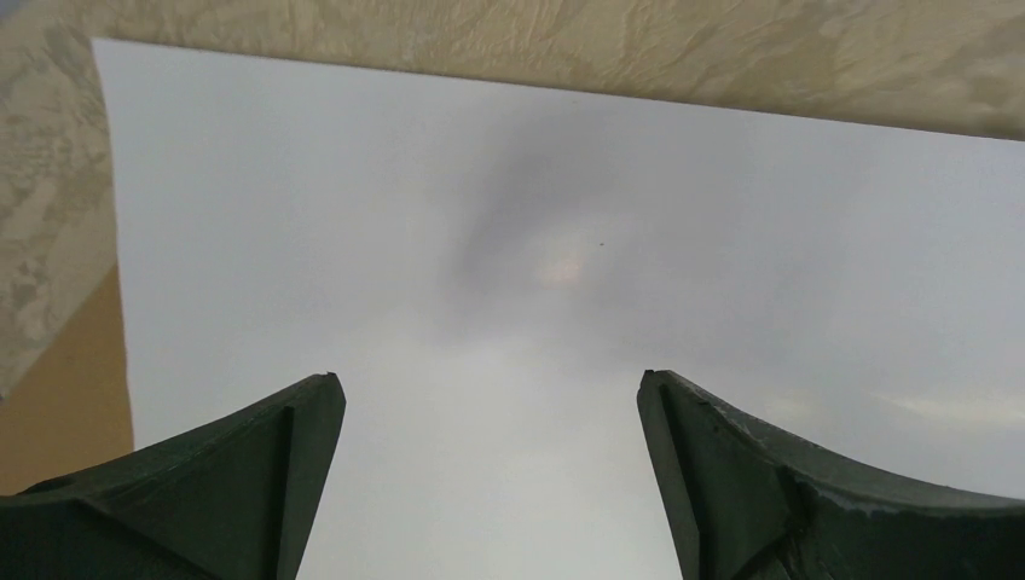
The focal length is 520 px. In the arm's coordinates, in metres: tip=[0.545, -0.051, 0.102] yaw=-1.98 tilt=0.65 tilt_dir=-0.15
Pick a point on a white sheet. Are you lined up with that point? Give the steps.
White sheet: at (481, 244)
Spot straight below the gripper: (535, 318)
Gap right in the image ~ -0.023 m
Gap up in the image ~ 0.030 m
Image right, in the arm's axes = (cos(yaw), sin(yaw)) = (cos(-1.98), sin(-1.98)) = (-0.398, -0.917)
Image up, in the arm's axes = (-sin(yaw), cos(yaw)) = (0.917, -0.398)
Move = gap right * image right + gap up * image up = -0.023 * (-0.398, -0.917) + 0.030 * (0.917, -0.398) = (0.037, 0.009) m
Goal = tip + move = (0.545, -0.051) + (0.037, 0.009) = (0.582, -0.042) m
Length of the move = sqrt(0.037**2 + 0.009**2) = 0.038 m
Lined up (within 0.02 m)? 0.038 >= 0.02, so no
